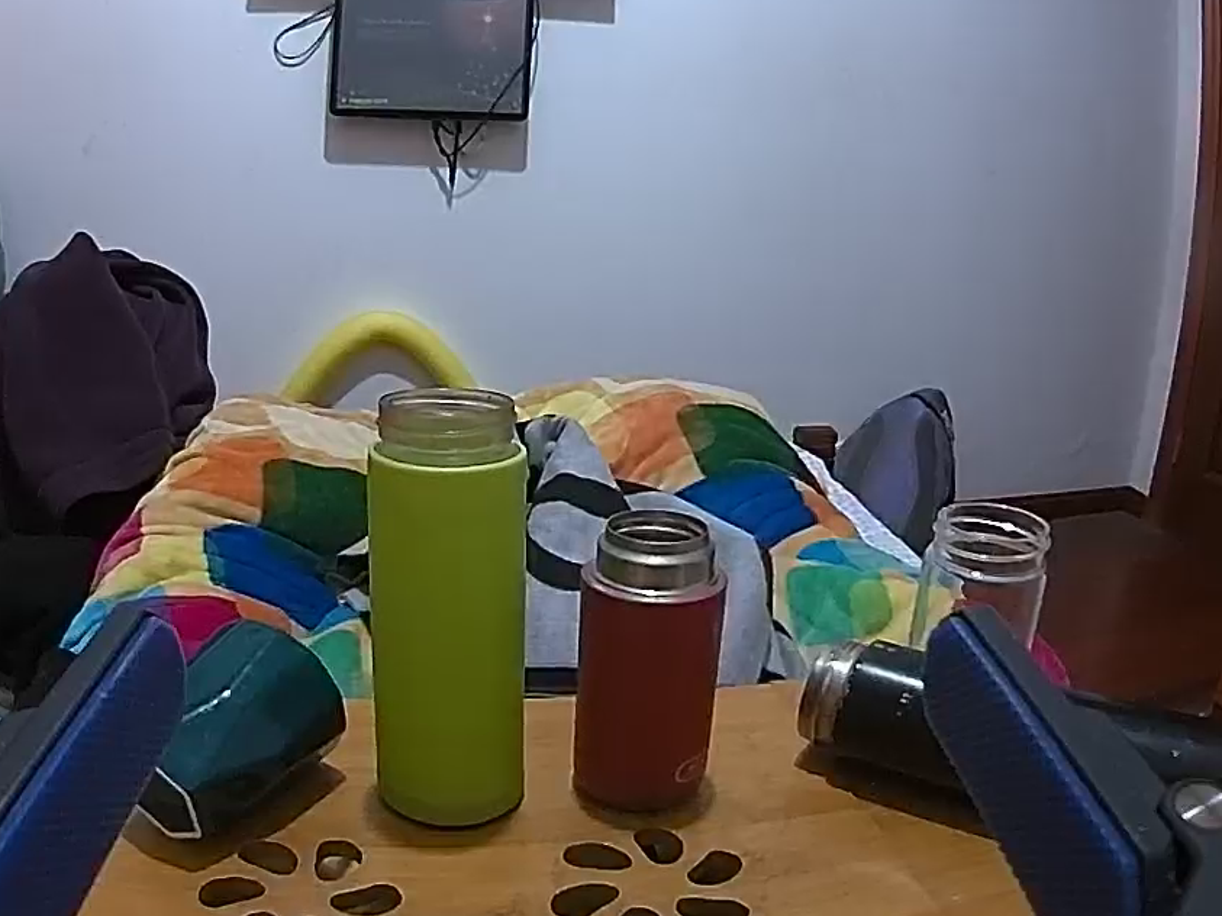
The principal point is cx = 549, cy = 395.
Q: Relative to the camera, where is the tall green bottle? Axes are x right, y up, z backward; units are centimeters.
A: -3.9, -3.6, -31.6
